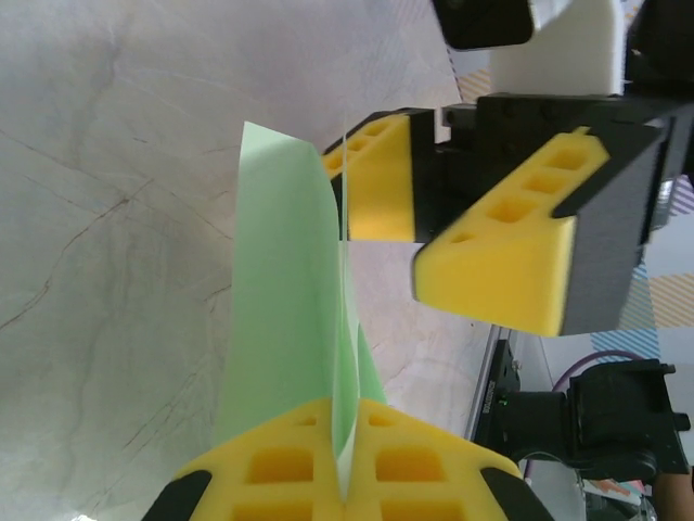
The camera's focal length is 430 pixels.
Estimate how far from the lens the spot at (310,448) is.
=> about 6.9 centimetres
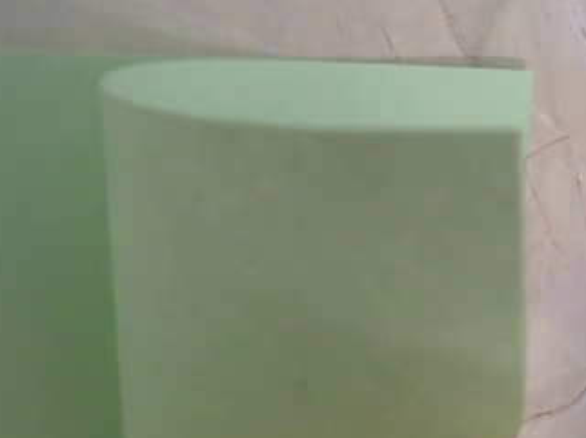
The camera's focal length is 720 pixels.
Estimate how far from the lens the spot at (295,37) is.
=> about 7.0 centimetres
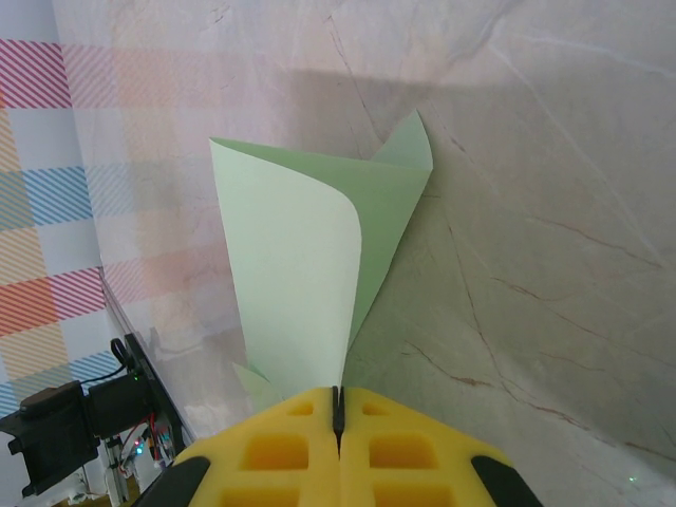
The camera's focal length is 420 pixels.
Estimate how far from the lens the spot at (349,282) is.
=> about 12.5 centimetres
